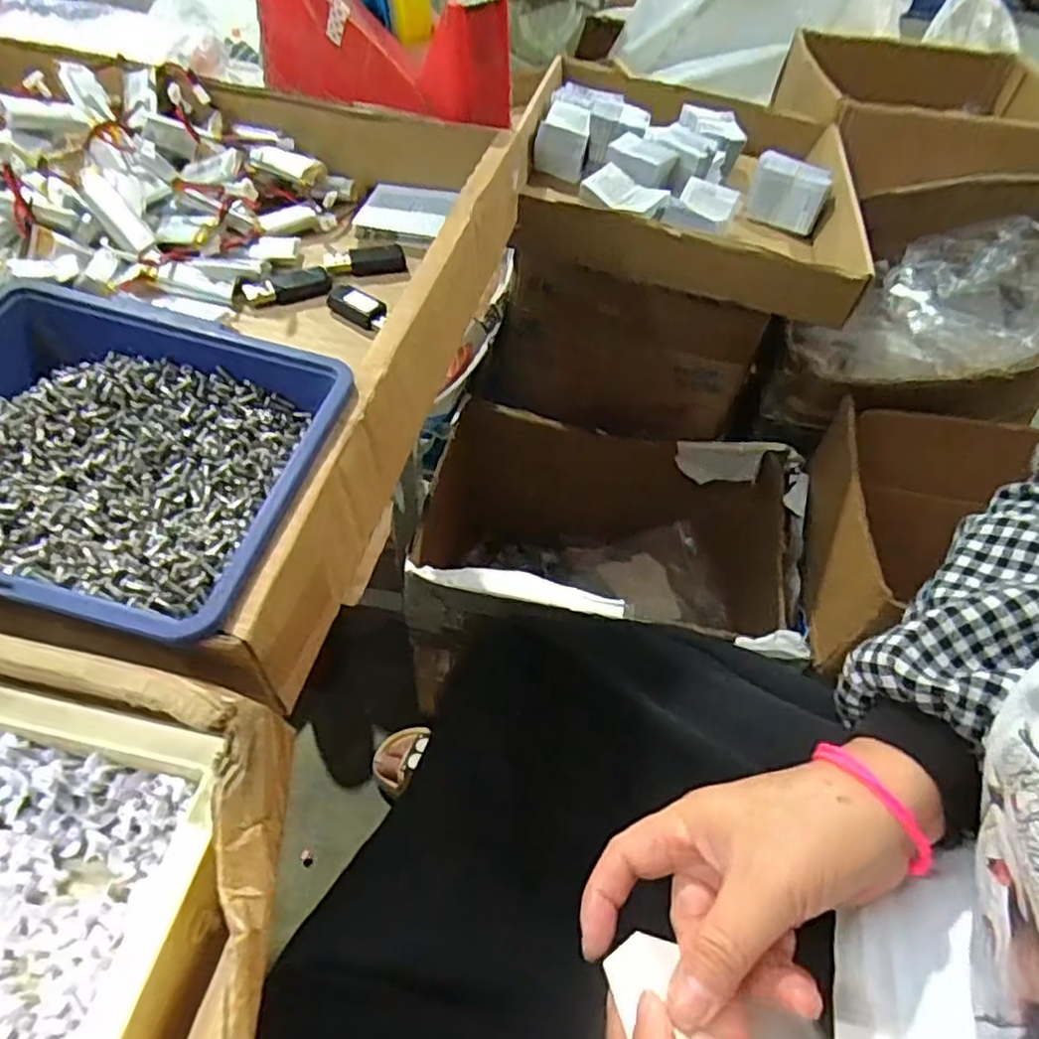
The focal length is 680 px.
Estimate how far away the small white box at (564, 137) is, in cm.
77.5
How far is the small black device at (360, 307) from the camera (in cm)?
36.1
